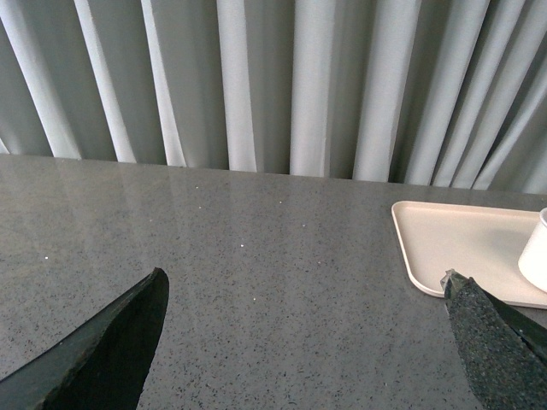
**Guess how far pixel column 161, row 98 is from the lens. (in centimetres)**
Roughly 63.7 cm.

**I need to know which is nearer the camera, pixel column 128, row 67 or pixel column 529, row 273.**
Pixel column 529, row 273 is closer to the camera.

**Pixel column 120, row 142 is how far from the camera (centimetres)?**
Maybe 72.3 cm.

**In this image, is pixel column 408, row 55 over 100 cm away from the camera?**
No

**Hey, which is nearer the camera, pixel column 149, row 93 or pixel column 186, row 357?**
Pixel column 186, row 357 is nearer the lens.

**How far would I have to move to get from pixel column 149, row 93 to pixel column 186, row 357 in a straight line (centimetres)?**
Roughly 53.1 cm in a straight line.

